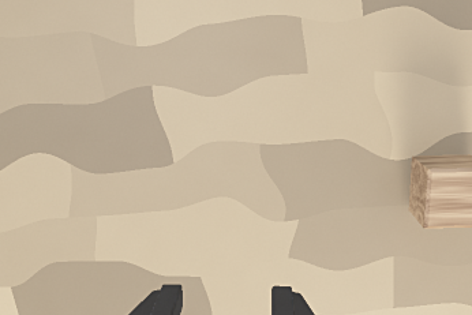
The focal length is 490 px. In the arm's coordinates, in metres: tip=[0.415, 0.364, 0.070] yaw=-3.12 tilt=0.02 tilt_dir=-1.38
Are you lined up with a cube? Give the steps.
Cube: pixel (449, 191)
Spot straight below the gripper: (242, 204)
Gap right in the image ~ 0.080 m
Gap up in the image ~ 0.015 m
Image right, in the arm's axes = (cos(yaw), sin(yaw)) = (cos(-3.12), sin(-3.12)) = (-1.000, -0.022)
Image up, in the arm's axes = (-sin(yaw), cos(yaw)) = (0.022, -1.000)
Move = gap right * image right + gap up * image up = 0.080 * (-1.000, -0.022) + 0.015 * (0.022, -1.000) = (-0.080, -0.017) m
New position = tip + move = (0.415, 0.364) + (-0.080, -0.017) = (0.335, 0.347) m
Distance to move = sqrt((-0.080)**2 + (-0.017)**2) = 0.082 m
Lined up (within 0.02 m)? 0.082 >= 0.02, so no
